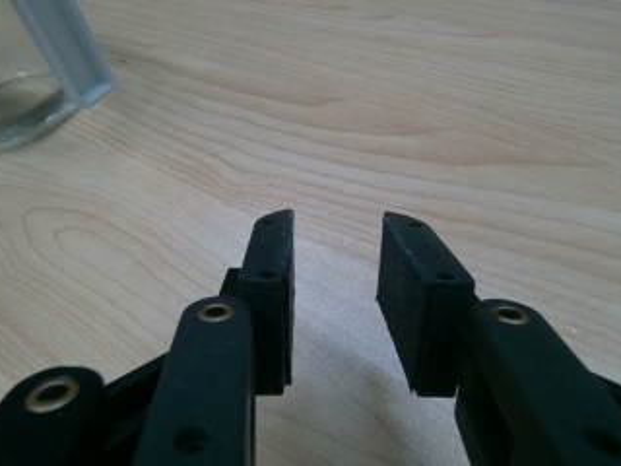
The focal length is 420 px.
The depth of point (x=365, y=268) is 14.6 cm.
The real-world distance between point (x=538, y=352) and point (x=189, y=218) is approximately 13.4 cm.
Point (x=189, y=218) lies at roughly 16.6 cm from the camera.
